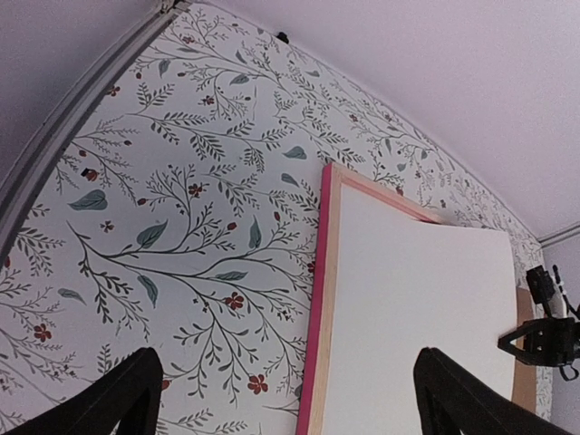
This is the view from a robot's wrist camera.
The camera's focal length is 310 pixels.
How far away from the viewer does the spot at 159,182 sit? Estimated at 10.3 inches.
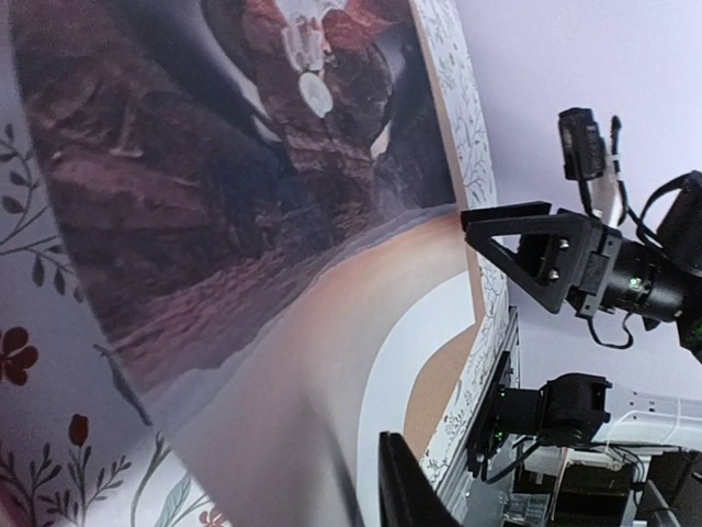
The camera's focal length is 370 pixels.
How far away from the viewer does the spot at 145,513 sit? Estimated at 3.6 inches.
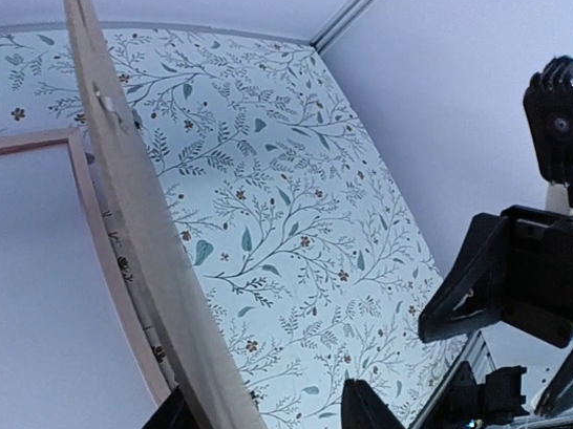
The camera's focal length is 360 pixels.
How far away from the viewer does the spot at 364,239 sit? Estimated at 21.7 inches.
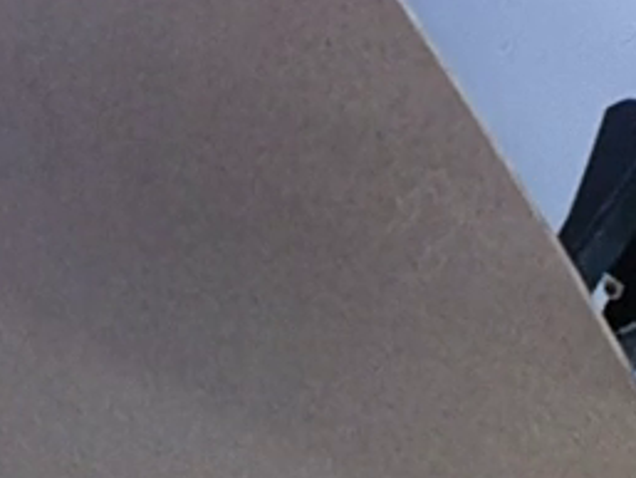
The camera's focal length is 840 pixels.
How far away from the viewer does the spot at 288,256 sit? Estimated at 7.7 inches.
